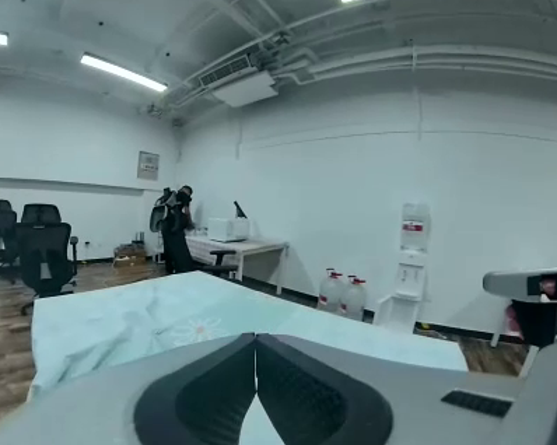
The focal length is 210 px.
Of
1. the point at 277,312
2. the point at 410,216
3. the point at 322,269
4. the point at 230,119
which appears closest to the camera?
the point at 277,312

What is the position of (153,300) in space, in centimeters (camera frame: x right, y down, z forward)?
(-45.5, 28.7, 66.3)

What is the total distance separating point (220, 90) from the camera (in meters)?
2.61

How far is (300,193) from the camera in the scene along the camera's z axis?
2.75m

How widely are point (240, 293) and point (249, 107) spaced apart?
3.22m

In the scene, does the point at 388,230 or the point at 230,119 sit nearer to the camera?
the point at 388,230

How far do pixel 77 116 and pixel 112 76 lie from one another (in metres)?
0.90

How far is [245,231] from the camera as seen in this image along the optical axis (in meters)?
2.55

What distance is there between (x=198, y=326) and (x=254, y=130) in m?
3.13

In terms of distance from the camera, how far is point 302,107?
8.943 feet

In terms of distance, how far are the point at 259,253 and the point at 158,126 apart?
326.4cm

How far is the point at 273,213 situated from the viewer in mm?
2960

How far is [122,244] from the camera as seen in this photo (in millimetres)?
3374

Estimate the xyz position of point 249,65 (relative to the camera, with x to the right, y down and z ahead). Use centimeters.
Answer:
(-29.3, -186.0, 215.2)

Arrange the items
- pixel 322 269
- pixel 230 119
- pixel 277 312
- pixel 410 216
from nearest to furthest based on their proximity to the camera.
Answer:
pixel 277 312, pixel 410 216, pixel 322 269, pixel 230 119

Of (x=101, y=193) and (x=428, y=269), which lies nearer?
(x=428, y=269)

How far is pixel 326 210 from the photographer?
257.5 centimetres

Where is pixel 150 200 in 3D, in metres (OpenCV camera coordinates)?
(-2.541, -0.455, 3.745)

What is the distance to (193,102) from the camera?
354.4cm

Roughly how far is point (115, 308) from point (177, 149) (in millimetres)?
4338

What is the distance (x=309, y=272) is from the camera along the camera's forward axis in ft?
8.75

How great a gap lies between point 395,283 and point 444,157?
1.39 metres

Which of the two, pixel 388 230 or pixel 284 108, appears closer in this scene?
pixel 388 230
